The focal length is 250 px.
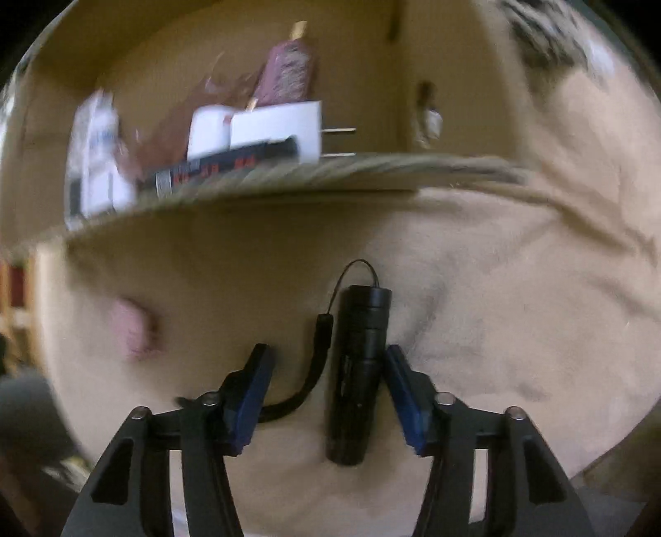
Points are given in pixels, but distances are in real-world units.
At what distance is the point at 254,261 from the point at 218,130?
6.9cm

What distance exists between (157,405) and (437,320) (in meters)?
0.17

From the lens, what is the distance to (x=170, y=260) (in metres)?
0.12

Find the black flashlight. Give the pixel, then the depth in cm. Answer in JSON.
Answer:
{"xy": [360, 371], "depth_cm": 10.3}

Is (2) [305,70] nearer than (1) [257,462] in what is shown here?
Yes

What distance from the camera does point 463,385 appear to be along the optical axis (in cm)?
10.6

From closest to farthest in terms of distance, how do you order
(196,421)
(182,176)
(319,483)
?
(196,421), (182,176), (319,483)

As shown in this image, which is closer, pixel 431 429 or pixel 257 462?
pixel 431 429

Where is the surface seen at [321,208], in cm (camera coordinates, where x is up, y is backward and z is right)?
(3.7, -11.6, -0.4)

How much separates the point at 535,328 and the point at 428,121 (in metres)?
0.12

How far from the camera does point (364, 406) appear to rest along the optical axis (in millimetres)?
104

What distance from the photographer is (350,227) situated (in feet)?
0.38

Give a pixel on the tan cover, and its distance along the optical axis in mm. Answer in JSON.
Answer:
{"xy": [516, 330], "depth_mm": 103}

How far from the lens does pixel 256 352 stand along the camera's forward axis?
106mm

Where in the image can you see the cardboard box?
(288, 177)

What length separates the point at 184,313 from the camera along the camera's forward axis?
0.12 m

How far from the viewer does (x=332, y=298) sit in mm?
115

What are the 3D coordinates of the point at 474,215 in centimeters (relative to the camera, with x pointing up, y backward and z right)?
(3.5, -10.6, 7.1)

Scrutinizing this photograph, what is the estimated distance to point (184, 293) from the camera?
0.405ft

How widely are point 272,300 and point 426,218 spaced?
0.08 m
